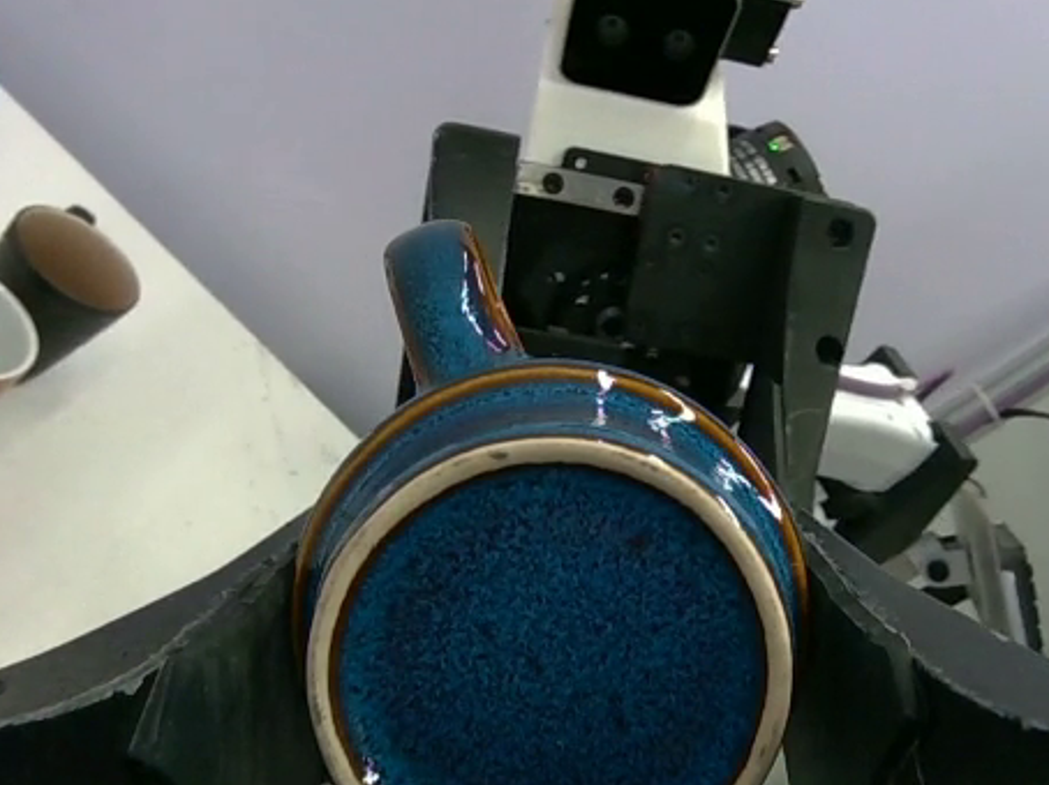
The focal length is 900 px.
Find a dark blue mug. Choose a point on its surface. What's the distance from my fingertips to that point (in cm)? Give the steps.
Where the fingertips would meet: at (553, 562), depth ≈ 14.8 cm
Dark blue mug: at (551, 566), depth ≈ 9.3 cm
Forward = object depth - fingertip depth = 9.3 - 14.8 = -5.5 cm
Right of the fingertips ≈ 0.3 cm
Down from the fingertips ≈ -0.9 cm
Distance = √(forward² + right² + down²) = √((-5.5)² + 0.3² + (-0.9)²) = 5.6 cm
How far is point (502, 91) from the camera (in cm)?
68.3
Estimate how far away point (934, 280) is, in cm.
73.5
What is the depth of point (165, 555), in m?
0.496
